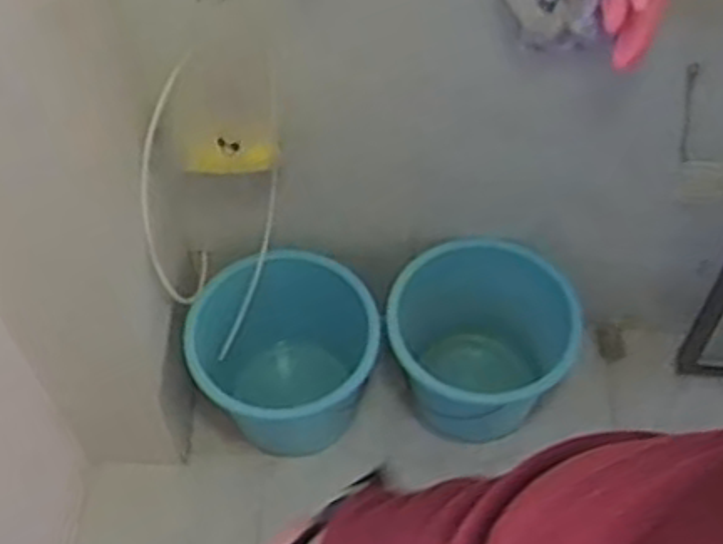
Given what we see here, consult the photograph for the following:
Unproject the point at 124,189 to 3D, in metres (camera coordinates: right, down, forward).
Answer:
(-0.330, -0.113, 1.407)

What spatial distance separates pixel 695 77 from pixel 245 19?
0.642 meters

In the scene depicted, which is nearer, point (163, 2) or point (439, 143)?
point (163, 2)

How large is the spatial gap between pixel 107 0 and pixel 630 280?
0.958 metres

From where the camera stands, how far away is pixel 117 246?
1.455 metres

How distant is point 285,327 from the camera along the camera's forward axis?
5.509 feet

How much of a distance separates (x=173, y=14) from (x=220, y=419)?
0.696 meters

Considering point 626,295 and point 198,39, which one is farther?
point 626,295

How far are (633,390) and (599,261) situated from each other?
1.140ft

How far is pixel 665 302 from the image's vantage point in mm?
1732

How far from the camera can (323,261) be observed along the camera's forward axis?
5.303 ft

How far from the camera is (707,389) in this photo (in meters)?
1.837

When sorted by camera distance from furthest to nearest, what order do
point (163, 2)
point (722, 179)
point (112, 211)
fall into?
point (722, 179)
point (112, 211)
point (163, 2)

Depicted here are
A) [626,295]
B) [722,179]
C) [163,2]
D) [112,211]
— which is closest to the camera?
[163,2]

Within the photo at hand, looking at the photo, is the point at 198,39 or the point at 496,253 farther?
the point at 496,253

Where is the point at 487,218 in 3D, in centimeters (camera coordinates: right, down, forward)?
(20.6, -8.6, 164.5)

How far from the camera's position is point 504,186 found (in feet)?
5.215

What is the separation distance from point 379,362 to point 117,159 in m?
0.517

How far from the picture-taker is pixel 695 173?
5.001 feet

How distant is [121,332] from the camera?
60.11 inches

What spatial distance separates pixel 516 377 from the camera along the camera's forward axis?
177.7cm

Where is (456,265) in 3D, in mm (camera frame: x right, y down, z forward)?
(157, -10, 1667)

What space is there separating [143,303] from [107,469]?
1.041 ft
